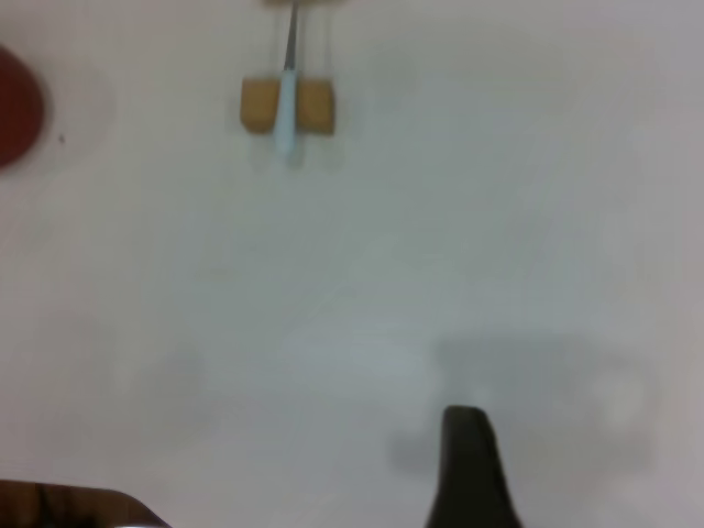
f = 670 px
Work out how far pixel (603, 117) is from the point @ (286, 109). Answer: A straight line from pixel (603, 117) to the point @ (286, 109) would be 221 mm long.
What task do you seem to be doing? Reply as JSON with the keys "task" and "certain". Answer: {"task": "possibly reaching for or moving a utensil resting on a wooden holder", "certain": false}
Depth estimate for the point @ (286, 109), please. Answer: The camera's distance to the point @ (286, 109) comes out to 447 mm.
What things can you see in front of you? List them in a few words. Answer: Utensil with a light blue handle, wooden pieces, part of a red round object, dark gripper parts
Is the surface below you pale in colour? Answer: Yes, the surface below me is pale.
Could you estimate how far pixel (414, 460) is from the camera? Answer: Pixel (414, 460) lies at roughly 443 mm from the camera.
